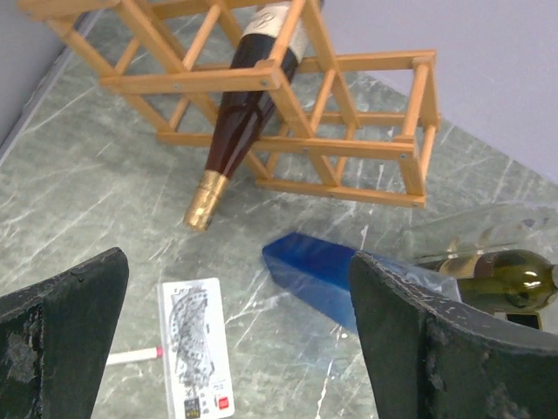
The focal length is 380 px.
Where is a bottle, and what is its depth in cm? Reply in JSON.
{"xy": [508, 279], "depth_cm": 42.7}
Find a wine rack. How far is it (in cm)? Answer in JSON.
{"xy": [190, 78], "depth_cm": 37.0}
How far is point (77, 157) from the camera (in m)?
0.49
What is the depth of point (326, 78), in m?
0.44
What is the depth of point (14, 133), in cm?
48.1
